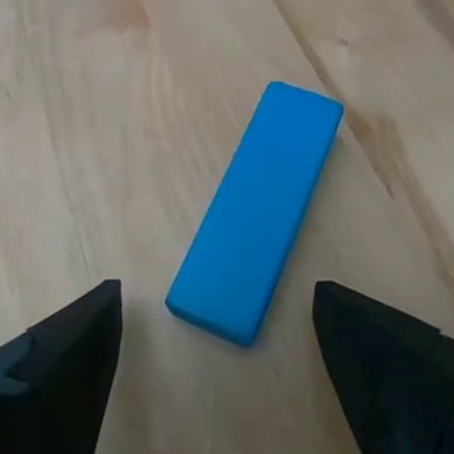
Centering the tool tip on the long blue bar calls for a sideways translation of 0.009 meters right.
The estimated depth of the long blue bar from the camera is 0.110 meters.
